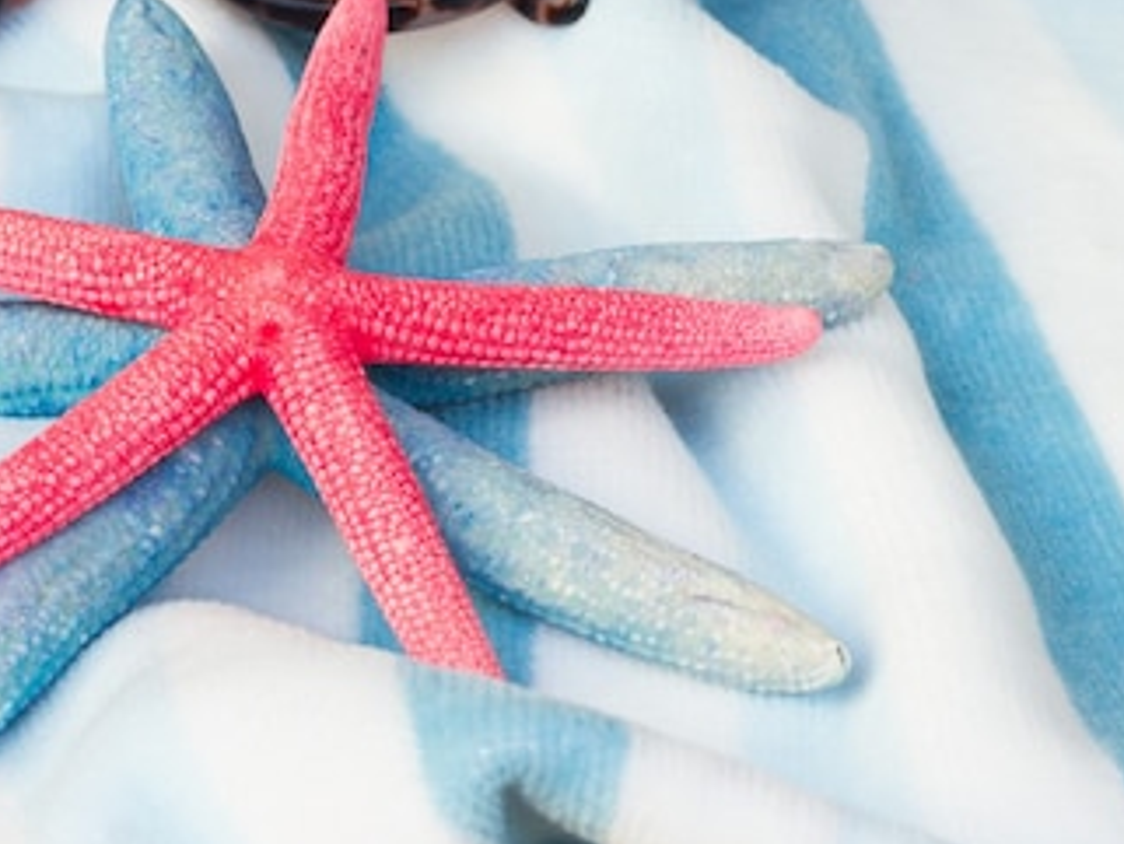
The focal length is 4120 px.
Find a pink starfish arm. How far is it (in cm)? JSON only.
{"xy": [562, 327], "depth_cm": 51.0}
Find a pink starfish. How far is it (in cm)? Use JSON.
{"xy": [260, 351], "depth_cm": 50.4}
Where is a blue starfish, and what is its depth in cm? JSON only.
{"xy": [232, 453], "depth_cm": 50.4}
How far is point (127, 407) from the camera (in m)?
0.49
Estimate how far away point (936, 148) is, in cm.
60.0
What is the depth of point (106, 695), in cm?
48.2
